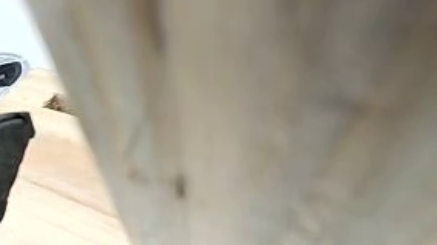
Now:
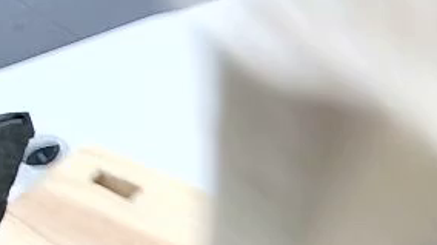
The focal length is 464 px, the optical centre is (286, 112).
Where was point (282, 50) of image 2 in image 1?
moved
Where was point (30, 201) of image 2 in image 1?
out of view
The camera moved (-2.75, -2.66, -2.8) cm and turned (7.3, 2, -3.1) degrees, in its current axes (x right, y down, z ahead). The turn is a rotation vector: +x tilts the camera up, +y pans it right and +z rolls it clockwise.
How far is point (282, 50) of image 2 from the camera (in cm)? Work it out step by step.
Same point in image 1: it moved, so can't triangulate
Estimated depth ~ 6.2 cm
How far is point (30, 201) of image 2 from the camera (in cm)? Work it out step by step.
Same point in image 1: out of view, so can't triangulate
Estimated depth ~ 29.3 cm
